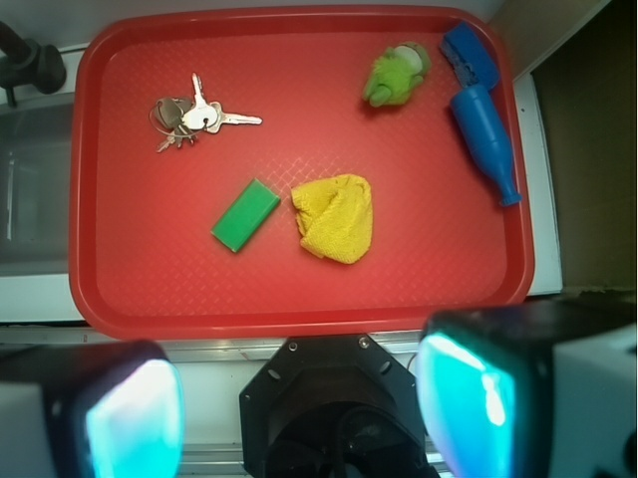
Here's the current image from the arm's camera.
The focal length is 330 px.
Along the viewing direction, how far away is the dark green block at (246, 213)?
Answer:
0.288 m
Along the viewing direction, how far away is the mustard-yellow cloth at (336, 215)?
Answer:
0.272 m
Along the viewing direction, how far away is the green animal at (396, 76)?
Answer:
0.279 m
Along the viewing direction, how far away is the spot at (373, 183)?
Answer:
0.305 m
